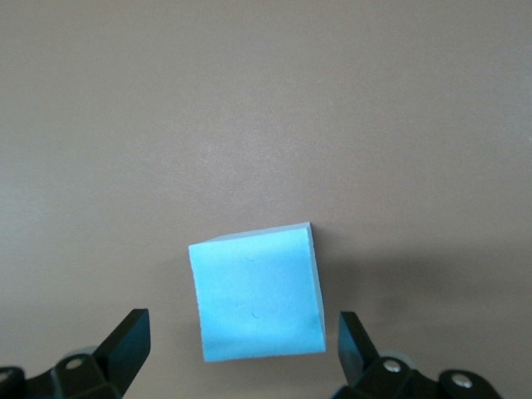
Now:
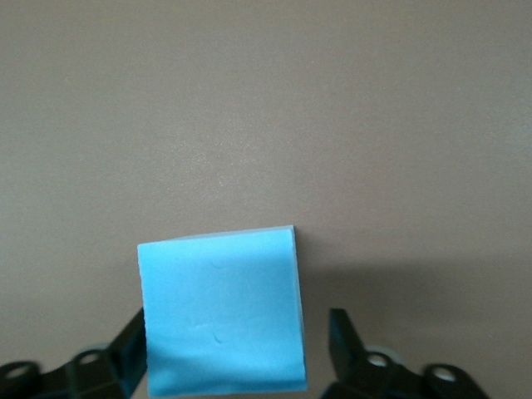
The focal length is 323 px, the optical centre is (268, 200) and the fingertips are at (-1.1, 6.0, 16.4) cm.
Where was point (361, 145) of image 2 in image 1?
[364, 151]
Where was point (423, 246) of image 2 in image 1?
[423, 234]
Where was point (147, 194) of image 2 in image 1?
[186, 202]
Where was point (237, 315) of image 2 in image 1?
[268, 296]
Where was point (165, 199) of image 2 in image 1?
[201, 206]
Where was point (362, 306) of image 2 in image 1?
[373, 290]
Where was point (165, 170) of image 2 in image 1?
[199, 182]
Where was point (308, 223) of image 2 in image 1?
[323, 219]
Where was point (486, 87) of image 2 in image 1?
[473, 92]
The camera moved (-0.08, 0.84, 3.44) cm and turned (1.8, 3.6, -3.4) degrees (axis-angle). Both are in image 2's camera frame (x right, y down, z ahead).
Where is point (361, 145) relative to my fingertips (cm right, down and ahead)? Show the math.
Same point in image 1: (364, 151)
Lens distortion: small
Without the rotation = (364, 151) rotated by (-1.8, -3.6, 3.4) degrees = (344, 167)
Shift in y = 167 - 145 = 22 px
Pixels from centre = 167 - 200 = -33 px
Depth = (focal length · move down - pixels from centre · move ahead) / shift = (323 · 0.84 - (-33) · 3.44) / 22 = (271.32 - (-113.52)) / 22 = 384.84 / 22 = 17.5 cm
Right of the camera = (x - centre x) · depth / focal length = (361 - 268) · 17.5 / 323 = 5.0 cm
Down from the camera = (y - centre y) · depth / focal length = (145 - 200) · 17.5 / 323 = -3.0 cm
Offset = (right, down, depth) - fingertips = (5.0, -3.0, 17.5) - (-1.1, 6.0, 16.4) = (6.1, -9.0, 1.1) cm
Would the fingertips close on that exact spot? no
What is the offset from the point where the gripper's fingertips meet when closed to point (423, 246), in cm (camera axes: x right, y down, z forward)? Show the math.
Same point in image 1: (423, 234)
Lens distortion: small
Without the rotation = (423, 234) rotated by (-1.8, -3.6, 3.4) degrees = (397, 252)
Shift in x = 397 - 423 = -26 px
Pixels from centre = 397 - 268 = 129 px
Depth = (focal length · move right - pixels from centre · move ahead) / shift = (323 · (-0.08) - 129 · 3.44) / (-26) = (-25.84 - 443.76) / (-26) = -469.6 / (-26) = 18.1 cm
Right of the camera = (x - centre x) · depth / focal length = (423 - 268) · 18.1 / 323 = 8.7 cm
Down from the camera = (y - centre y) · depth / focal length = (246 - 200) · 18.1 / 323 = 2.6 cm
Offset = (right, down, depth) - fingertips = (8.7, 2.6, 18.1) - (-1.1, 6.0, 16.4) = (9.8, -3.4, 1.7) cm
Would the fingertips close on that exact spot? no
